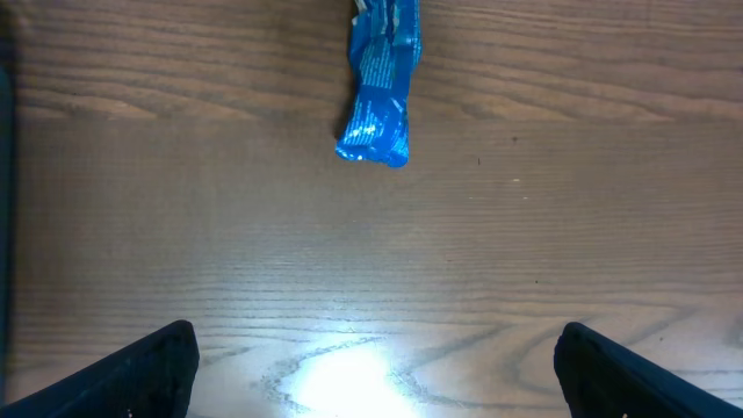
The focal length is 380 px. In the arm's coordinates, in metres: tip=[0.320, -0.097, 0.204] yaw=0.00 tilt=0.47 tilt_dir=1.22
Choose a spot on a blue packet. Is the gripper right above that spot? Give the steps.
Blue packet: pixel (386, 50)
Going straight down, the gripper lands at: (328, 246)
Error right in the image ≈ 0.039 m
Error up in the image ≈ 0.149 m
Image right, in the arm's axes = (cos(yaw), sin(yaw)) = (cos(0.00), sin(0.00)) = (1.000, 0.000)
Image up, in the arm's axes = (-sin(yaw), cos(yaw)) = (0.000, 1.000)
Move = error right · image right + error up · image up = 0.039 · (1.000, 0.000) + 0.149 · (0.000, 1.000) = (0.039, 0.149) m
New position = tip + move = (0.320, -0.097) + (0.039, 0.149) = (0.359, 0.052) m
Distance to move = √(0.039² + 0.149²) = 0.154 m
Lined up (within 0.02 m)? 0.154 ≥ 0.02, so no
